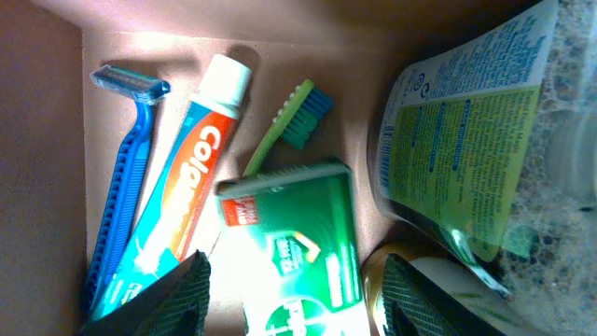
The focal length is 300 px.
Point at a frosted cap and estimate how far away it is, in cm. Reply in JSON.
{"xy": [227, 76], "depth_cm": 13.0}
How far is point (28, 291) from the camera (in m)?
0.12
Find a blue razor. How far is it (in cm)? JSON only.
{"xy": [145, 89], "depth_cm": 12.8}
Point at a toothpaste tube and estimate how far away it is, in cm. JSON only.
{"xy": [160, 238], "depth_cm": 13.5}
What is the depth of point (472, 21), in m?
0.10
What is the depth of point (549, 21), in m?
0.06
